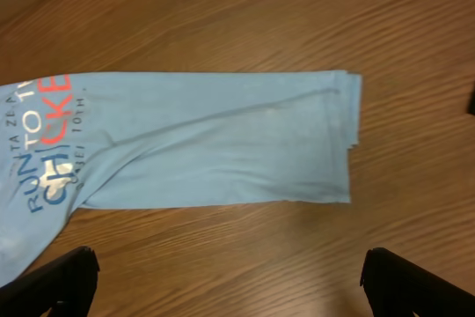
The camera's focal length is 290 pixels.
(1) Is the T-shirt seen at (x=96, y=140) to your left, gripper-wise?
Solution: Yes.
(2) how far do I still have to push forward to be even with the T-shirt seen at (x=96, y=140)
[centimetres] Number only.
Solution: 36.9
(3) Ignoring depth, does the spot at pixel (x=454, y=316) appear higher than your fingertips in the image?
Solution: No.
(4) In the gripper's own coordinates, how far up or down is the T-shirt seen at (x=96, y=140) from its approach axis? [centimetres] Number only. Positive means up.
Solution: -10.0
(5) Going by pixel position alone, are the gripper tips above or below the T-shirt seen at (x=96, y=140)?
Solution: Below.
